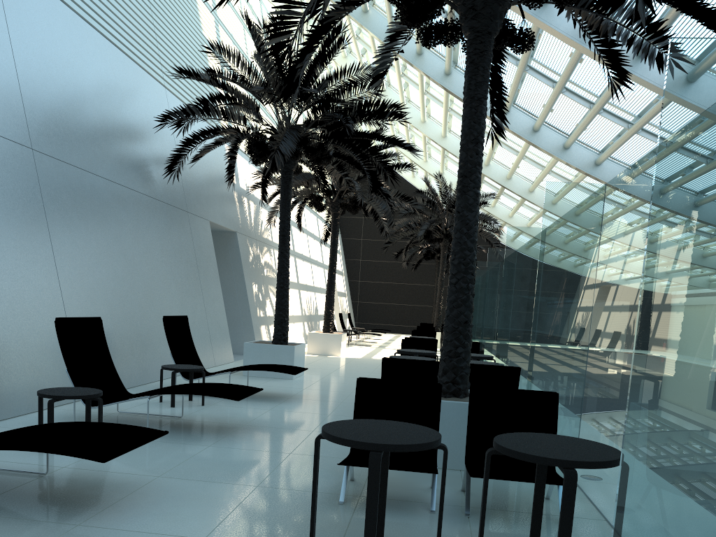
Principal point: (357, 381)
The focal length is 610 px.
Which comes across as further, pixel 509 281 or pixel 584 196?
pixel 509 281

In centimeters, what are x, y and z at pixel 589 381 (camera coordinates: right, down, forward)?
(202, 0, 533)

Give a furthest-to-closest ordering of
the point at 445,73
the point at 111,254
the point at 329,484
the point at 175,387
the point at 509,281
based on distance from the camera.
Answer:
1. the point at 445,73
2. the point at 111,254
3. the point at 509,281
4. the point at 175,387
5. the point at 329,484

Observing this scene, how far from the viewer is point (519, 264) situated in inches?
321

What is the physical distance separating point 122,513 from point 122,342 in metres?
5.87

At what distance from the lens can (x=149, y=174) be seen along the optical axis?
36.7 feet

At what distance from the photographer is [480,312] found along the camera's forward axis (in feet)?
45.4

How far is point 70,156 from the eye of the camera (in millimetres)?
8686

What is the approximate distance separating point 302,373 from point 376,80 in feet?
19.8

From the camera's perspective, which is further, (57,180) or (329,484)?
(57,180)

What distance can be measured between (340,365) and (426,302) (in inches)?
860

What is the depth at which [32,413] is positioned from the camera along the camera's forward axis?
23.2ft

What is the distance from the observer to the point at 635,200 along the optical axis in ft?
14.6

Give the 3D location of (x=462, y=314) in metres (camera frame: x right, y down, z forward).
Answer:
(1.03, -0.66, 6.00)

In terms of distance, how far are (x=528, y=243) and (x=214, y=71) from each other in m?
7.74

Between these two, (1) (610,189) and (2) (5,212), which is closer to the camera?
(1) (610,189)

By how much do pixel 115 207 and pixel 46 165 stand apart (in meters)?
1.68

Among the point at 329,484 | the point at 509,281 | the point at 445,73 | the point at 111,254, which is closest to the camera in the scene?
the point at 329,484

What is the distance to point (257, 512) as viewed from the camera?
4246 millimetres

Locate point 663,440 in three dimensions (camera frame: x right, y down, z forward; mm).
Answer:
(1357, 262, 2711)

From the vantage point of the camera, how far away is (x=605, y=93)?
12.6 metres

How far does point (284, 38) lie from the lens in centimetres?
493

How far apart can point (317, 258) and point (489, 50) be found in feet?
71.9
